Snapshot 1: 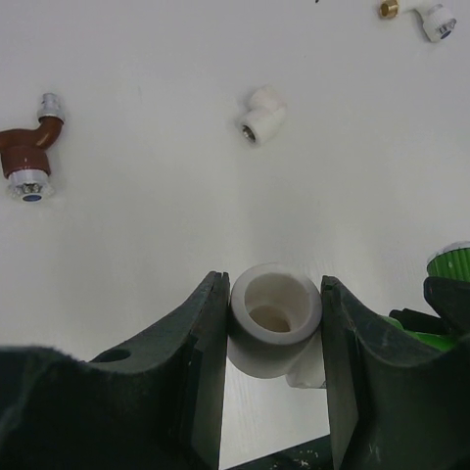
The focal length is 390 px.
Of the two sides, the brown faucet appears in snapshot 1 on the left.
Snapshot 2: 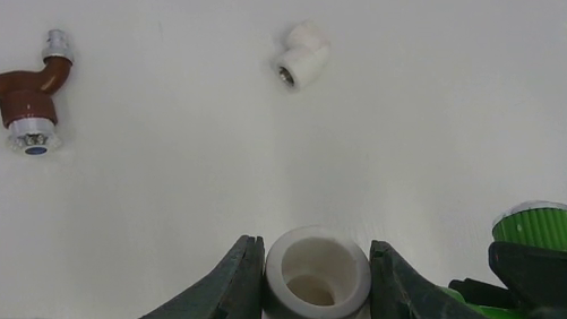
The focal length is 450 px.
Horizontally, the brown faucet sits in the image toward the left.
